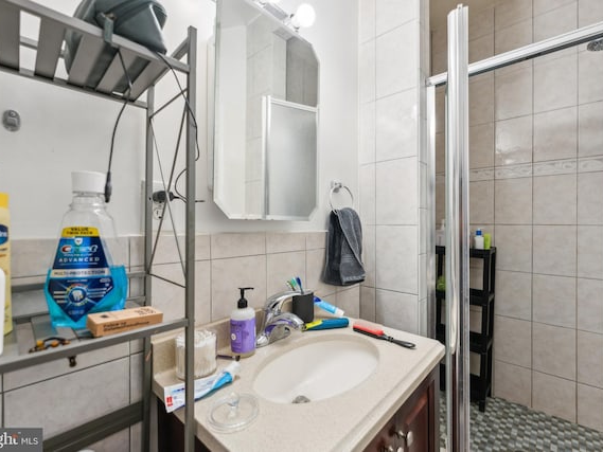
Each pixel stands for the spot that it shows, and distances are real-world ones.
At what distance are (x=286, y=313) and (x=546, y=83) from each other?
1.90 meters

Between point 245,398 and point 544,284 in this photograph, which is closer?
point 245,398

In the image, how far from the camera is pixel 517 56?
105 cm

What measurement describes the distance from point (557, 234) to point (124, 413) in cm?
205

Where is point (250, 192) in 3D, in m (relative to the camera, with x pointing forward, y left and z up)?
(0.96, 0.17, 0.11)

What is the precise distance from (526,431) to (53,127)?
2.31 m

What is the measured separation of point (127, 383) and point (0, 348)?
411 millimetres

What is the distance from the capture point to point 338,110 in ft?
4.38

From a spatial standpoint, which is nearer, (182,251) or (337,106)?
(182,251)

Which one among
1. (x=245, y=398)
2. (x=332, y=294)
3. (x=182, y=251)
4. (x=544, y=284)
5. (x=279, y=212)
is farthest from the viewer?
(x=544, y=284)

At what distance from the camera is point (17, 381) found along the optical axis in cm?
56

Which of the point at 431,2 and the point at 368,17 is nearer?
the point at 368,17

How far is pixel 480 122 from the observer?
1.78 metres

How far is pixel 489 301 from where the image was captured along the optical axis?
164 centimetres

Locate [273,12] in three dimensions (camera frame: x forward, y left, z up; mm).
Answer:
(1049, 100, 787)

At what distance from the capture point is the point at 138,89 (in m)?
0.65

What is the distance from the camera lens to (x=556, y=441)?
4.57 ft

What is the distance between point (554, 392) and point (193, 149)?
2.18 meters

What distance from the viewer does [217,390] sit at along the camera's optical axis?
670 millimetres

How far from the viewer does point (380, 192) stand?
1349 millimetres

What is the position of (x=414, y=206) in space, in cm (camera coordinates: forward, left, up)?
(123, -50, 8)

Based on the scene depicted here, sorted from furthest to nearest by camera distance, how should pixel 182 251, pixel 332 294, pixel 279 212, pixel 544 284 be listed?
pixel 544 284
pixel 332 294
pixel 279 212
pixel 182 251

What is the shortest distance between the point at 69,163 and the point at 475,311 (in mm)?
2048
